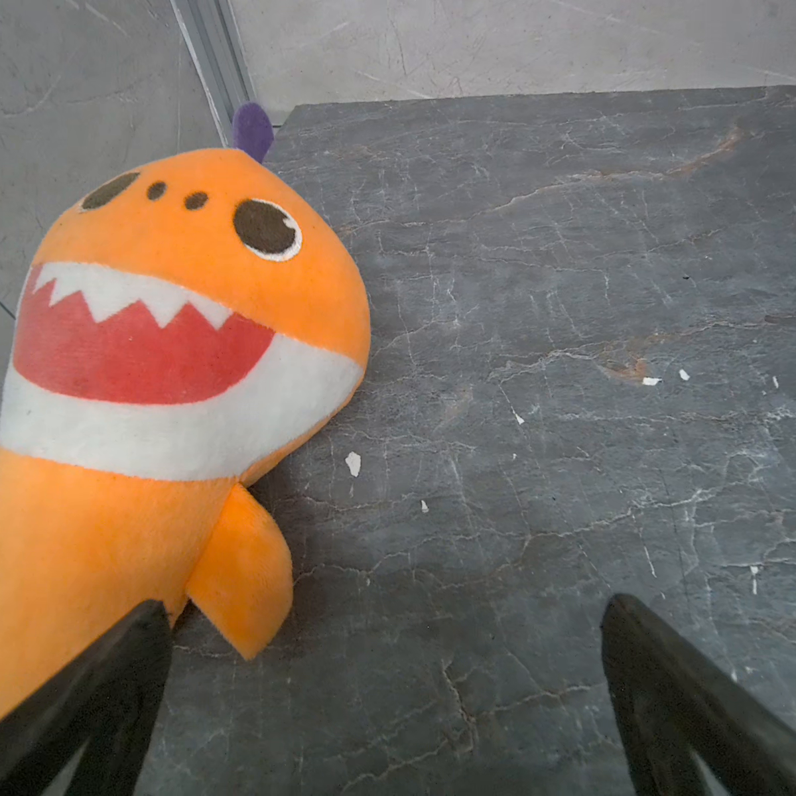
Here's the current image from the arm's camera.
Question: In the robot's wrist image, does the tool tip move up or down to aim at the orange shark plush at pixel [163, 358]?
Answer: Up

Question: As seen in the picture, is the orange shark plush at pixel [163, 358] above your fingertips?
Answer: Yep

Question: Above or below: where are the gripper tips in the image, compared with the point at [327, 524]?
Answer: Below

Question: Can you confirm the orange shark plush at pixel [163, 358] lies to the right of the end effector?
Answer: Nope

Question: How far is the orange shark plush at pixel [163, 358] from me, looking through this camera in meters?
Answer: Approximately 0.121 m

